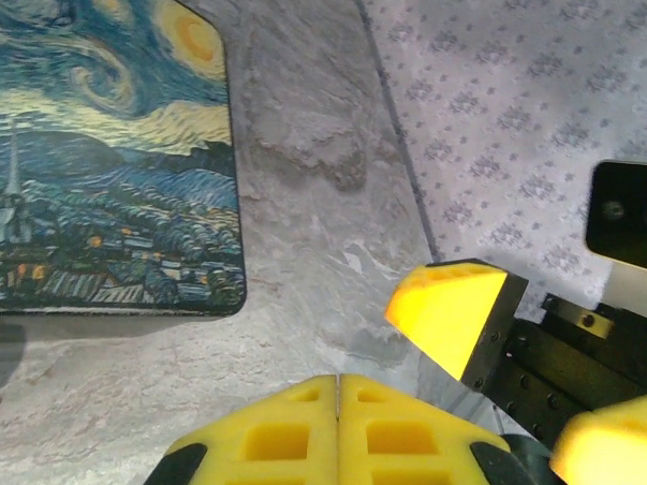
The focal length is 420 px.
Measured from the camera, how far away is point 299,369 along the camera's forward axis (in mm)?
353

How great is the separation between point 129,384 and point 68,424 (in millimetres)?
35

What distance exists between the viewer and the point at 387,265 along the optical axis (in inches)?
20.84

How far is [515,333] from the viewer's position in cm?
21.1

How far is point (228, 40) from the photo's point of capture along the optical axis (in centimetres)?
40.0

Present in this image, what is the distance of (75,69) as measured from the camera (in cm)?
17.4

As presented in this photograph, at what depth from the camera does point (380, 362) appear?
17.84 inches

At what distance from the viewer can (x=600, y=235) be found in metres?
0.183

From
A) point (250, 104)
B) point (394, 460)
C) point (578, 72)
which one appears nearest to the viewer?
point (394, 460)

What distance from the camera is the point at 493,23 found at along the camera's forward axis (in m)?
0.672

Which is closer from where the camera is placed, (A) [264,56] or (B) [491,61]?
(A) [264,56]

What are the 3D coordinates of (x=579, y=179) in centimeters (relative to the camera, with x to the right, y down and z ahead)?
(37.9, -9.3, 61.2)

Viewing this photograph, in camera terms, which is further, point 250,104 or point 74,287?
point 250,104

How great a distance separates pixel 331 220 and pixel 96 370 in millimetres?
279

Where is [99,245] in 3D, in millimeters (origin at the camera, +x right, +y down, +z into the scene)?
(-86, 1, 162)

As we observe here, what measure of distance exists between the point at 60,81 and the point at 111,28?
43 millimetres

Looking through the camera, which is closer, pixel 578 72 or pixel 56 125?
pixel 56 125

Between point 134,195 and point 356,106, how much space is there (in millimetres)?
460

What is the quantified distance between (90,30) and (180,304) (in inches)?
4.99

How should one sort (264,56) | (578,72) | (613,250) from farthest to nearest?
(578,72) → (264,56) → (613,250)

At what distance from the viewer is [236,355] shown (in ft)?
1.004

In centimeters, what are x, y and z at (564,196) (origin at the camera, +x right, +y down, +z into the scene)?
(36.4, -6.9, 62.4)

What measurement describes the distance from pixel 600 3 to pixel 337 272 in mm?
552
